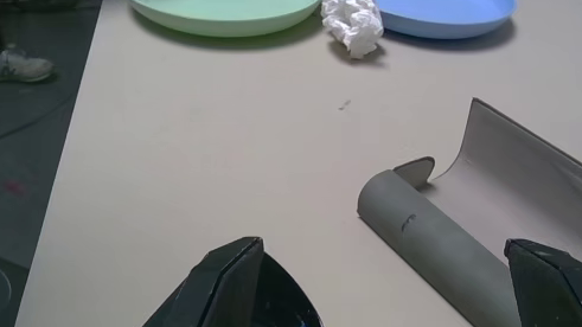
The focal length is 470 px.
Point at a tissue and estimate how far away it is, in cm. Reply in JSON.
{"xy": [350, 14], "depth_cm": 39.4}
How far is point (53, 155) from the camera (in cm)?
136.6
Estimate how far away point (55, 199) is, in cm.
24.3
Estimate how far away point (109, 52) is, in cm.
35.8
